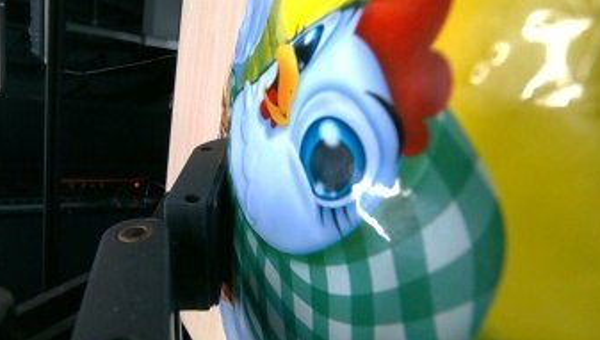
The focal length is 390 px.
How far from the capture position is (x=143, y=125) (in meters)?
1.746

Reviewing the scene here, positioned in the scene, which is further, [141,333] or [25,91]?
[25,91]

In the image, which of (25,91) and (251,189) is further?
(25,91)

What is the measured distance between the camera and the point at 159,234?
80mm

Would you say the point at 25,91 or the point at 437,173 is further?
the point at 25,91

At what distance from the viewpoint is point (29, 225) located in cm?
126.8

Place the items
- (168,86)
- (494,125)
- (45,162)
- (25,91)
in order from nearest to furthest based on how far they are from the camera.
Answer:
(494,125) → (45,162) → (25,91) → (168,86)

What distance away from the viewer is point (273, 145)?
0.075 metres

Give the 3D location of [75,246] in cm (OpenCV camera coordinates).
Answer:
(-85.6, 29.3, 143.1)

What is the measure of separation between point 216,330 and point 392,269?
37.8 cm

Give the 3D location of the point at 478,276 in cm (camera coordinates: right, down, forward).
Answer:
(2.3, 1.4, 5.0)

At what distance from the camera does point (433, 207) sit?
0.053 meters

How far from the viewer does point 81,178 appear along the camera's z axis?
5.590ft

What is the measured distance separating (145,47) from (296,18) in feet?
5.861

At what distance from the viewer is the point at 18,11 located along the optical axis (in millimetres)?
1346

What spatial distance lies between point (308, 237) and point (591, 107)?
0.043 meters

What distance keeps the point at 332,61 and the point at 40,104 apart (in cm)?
158.1

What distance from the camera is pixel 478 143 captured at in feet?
0.159

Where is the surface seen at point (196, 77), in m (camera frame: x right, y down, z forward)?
(-0.117, -0.105, 0.432)

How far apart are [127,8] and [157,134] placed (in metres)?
0.566

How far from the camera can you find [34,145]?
143.5 cm

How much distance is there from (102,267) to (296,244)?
36 millimetres

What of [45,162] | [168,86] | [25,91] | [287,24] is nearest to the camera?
[287,24]
